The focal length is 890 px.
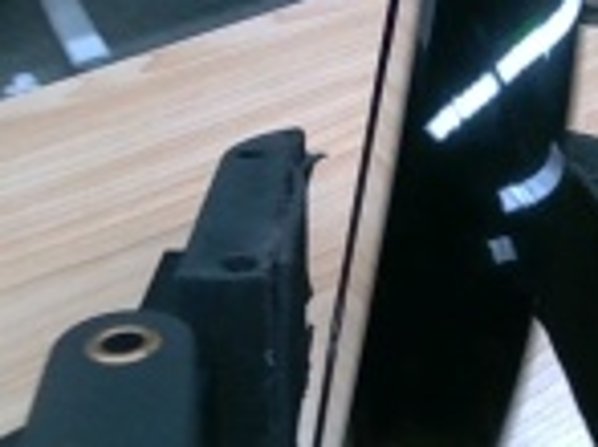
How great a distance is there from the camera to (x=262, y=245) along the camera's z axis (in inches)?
3.11

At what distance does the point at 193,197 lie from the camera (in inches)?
14.15

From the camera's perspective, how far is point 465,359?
3.50 inches

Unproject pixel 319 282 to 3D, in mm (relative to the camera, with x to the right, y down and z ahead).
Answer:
(8, 21, 321)

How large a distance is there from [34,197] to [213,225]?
0.301 m

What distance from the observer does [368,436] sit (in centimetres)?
9.1

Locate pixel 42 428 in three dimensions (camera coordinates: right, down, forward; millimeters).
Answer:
(-17, 14, 62)

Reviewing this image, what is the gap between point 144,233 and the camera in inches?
13.69

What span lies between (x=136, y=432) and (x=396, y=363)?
0.034 meters

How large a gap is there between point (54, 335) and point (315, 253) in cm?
9.6

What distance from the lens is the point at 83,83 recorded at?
0.423 meters

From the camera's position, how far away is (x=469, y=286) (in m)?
0.087

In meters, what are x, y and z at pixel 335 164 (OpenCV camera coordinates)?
(0.016, -0.025, 0.368)

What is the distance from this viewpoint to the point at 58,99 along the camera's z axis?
1.363 feet

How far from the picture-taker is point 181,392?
0.214ft

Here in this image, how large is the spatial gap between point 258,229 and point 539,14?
3.3cm
